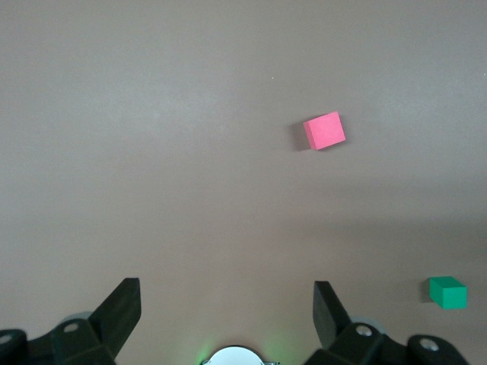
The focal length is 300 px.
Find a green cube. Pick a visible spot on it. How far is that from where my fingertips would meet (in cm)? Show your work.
Where the fingertips would meet: pixel (227, 297), depth ≈ 16.4 cm
Green cube: pixel (447, 290), depth ≈ 62.6 cm
Ahead = object depth − fingertip depth = 62.6 − 16.4 = 46.2 cm
Right of the fingertips ≈ 44.1 cm
Down from the fingertips ≈ 16.3 cm
Total distance = √(ahead² + right² + down²) = √(46.2² + 44.1² + 16.3²) = 65.9 cm
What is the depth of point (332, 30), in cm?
59.9
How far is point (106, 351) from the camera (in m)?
0.087
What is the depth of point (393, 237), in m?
0.663
